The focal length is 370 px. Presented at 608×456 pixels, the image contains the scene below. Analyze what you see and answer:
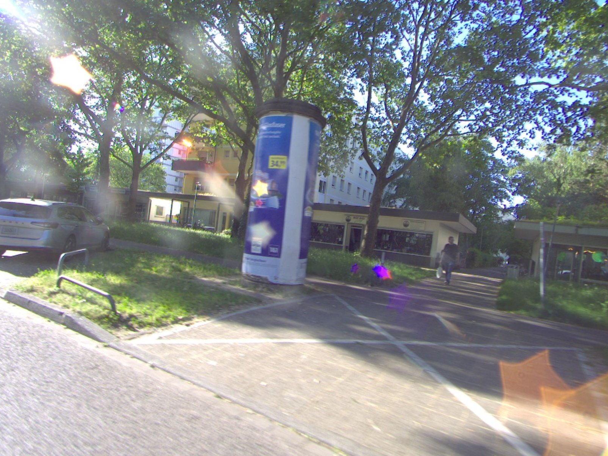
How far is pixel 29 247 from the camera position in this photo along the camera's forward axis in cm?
868

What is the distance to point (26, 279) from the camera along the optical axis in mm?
7398

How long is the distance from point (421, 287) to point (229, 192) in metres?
28.7

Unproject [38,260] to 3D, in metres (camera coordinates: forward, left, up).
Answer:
(9.72, 6.86, -0.82)

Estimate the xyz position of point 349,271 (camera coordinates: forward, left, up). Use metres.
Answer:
(11.78, -1.44, -1.33)

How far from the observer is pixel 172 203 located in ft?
119

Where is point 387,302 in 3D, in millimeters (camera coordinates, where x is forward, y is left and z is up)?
(8455, -1890, -1619)

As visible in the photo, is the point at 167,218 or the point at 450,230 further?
the point at 167,218

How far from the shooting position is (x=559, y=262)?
25228 mm

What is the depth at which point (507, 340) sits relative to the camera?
619 cm

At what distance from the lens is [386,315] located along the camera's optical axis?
7.10 metres

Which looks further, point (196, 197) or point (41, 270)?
point (196, 197)

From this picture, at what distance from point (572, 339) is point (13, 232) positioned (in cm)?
1185

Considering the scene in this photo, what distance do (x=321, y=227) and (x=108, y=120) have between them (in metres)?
16.8

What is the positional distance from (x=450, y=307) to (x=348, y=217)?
68.7 ft

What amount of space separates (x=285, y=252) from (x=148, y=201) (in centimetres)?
3734

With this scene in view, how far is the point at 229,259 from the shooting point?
1354 centimetres

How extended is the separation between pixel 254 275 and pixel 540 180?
145 feet

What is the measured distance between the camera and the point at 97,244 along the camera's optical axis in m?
11.7

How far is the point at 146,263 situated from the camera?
1042 cm

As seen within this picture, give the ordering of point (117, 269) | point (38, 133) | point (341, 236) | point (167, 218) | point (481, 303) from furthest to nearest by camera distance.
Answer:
1. point (167, 218)
2. point (341, 236)
3. point (38, 133)
4. point (481, 303)
5. point (117, 269)

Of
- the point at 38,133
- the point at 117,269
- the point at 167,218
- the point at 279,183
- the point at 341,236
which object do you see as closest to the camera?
the point at 279,183
